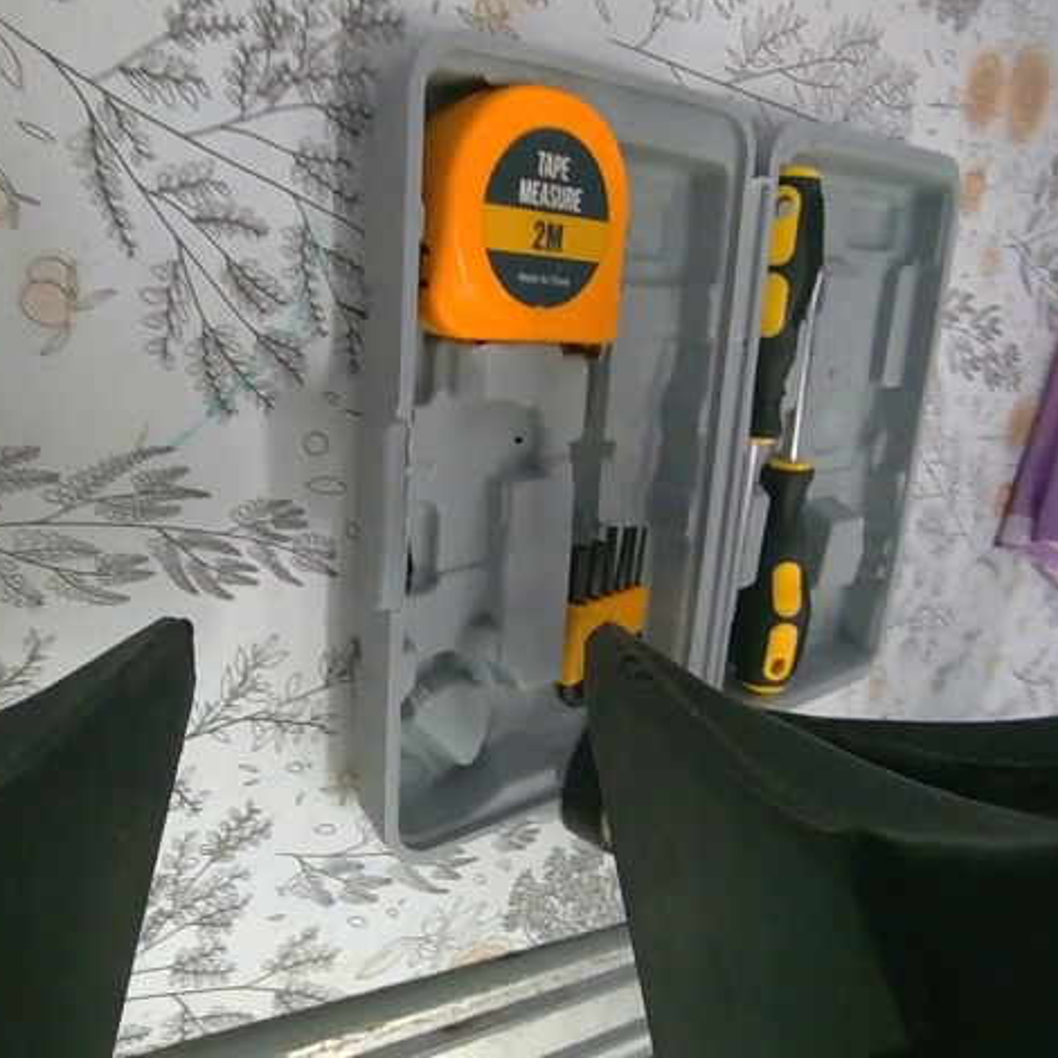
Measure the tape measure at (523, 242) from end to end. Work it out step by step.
Actual size ≈ 5.6 cm
Edge pixels: (521, 340), (528, 85)
Apparent size = √((528 - 521)² + (340 - 85)²) = 255 px
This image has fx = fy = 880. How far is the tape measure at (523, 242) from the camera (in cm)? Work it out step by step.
Depth = focal length · actual size / apparent size = 880 · 5.6 / 255 = 19.3 cm
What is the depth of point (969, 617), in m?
0.47
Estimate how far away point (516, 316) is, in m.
0.21
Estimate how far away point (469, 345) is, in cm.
21.1
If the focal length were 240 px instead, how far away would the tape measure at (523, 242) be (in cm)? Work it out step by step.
Depth = focal length · actual size / apparent size = 240 · 5.6 / 255 = 5.3 cm
